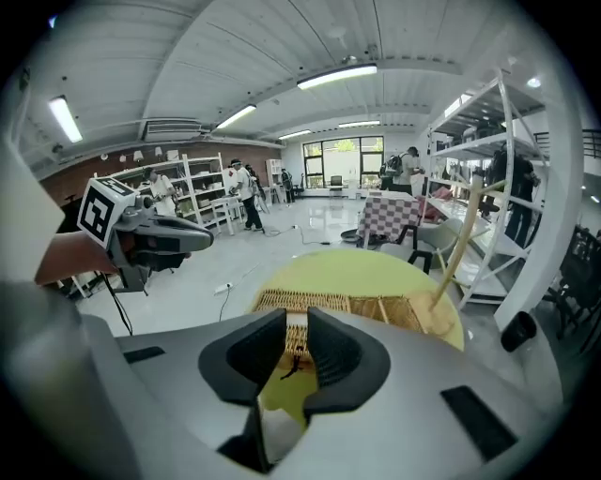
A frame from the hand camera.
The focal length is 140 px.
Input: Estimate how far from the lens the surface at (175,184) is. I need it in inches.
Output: It's about 104.2in away.
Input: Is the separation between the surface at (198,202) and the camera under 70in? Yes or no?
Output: no
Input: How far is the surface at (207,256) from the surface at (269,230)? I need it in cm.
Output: Roughly 132.4cm in a straight line.
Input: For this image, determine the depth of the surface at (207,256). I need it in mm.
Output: The surface at (207,256) sits about 2124mm away.
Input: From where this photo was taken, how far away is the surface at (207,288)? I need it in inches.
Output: 56.6in.
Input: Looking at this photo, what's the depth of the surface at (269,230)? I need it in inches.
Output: Close to 116.0in.
